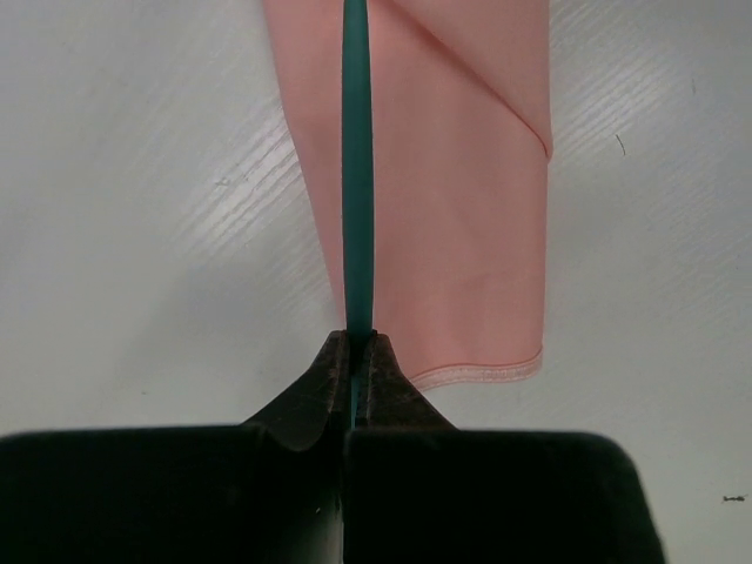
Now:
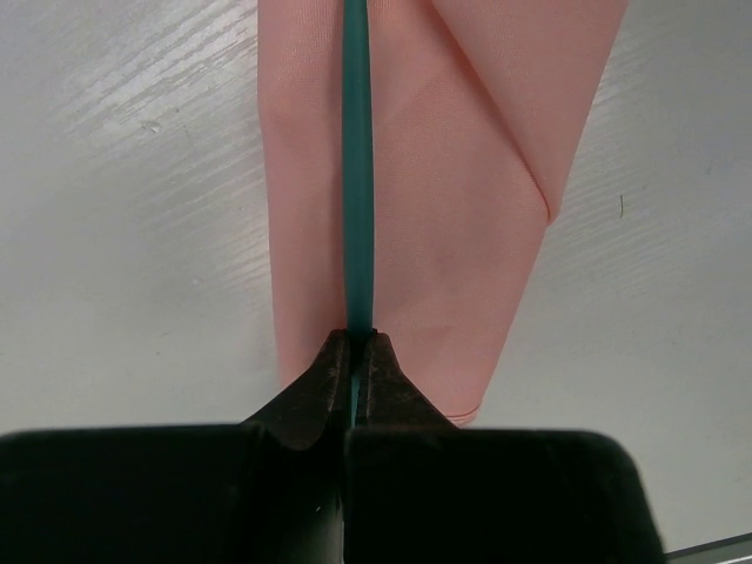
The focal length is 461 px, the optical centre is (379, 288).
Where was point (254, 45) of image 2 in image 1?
[280, 101]
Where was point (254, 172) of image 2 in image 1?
[301, 197]
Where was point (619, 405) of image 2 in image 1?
[707, 347]
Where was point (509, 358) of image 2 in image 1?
[568, 317]
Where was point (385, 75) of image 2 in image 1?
[378, 92]
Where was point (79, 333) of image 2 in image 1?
[199, 366]
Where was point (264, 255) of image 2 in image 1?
[325, 265]
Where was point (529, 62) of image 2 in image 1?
[487, 46]
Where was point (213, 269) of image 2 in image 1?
[288, 287]
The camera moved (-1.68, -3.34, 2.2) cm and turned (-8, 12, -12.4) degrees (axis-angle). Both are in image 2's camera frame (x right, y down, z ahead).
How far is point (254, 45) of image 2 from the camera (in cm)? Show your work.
Same point in image 1: (280, 101)
Lens distortion: small
With the camera's turn undone = (280, 101) rotated by (8, -12, 12.4) degrees = (219, -25)
Parallax in y = -25 − 45 = -70 px
Pixels from centre = -25 − 288 = -313 px
Depth = (focal length × move down − pixels from centre × move ahead) / parallax = (461 × (-3.34) − (-313) × 2.2) / (-70) = (-1539.74 − (-688.6)) / (-70) = -851.14 / (-70) = 12.2 cm
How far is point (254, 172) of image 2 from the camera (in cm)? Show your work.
Same point in image 1: (301, 197)
Lens distortion: small
With the camera's turn undone = (301, 197) rotated by (8, -12, 12.4) degrees = (223, 93)
Parallax in y = 93 − 172 = -79 px
Pixels from centre = 93 − 288 = -195 px
Depth = (focal length × move down − pixels from centre × move ahead) / parallax = (461 × (-3.34) − (-195) × 2.2) / (-79) = (-1539.74 − (-429)) / (-79) = -1110.74 / (-79) = 14.1 cm
